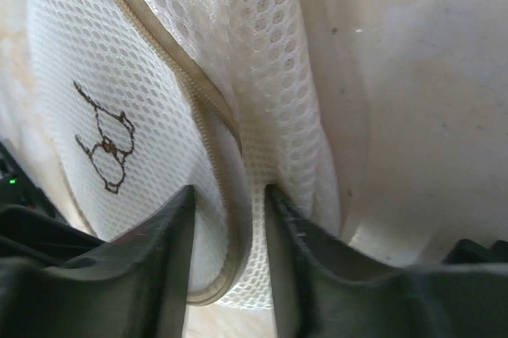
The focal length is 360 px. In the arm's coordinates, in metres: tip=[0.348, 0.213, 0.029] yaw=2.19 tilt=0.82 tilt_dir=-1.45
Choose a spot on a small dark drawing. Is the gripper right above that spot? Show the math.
Small dark drawing: pixel (115, 151)
Going straight down, the gripper lands at: (230, 190)
Gap right in the image ≈ -0.068 m
Gap up in the image ≈ -0.003 m
Image right, in the arm's axes = (cos(yaw), sin(yaw)) = (cos(2.19), sin(2.19)) = (-0.580, 0.814)
Image up, in the arm's axes = (-sin(yaw), cos(yaw)) = (-0.814, -0.580)
Move = gap right · image right + gap up · image up = -0.068 · (-0.580, 0.814) + (-0.003) · (-0.814, -0.580) = (0.042, -0.054) m
Target = tip + move = (0.348, 0.213) + (0.042, -0.054) = (0.390, 0.159) m
Length of the move = √(0.042² + (-0.054)²) = 0.068 m
Lined up (within 0.02 m)? 0.068 ≥ 0.02, so no
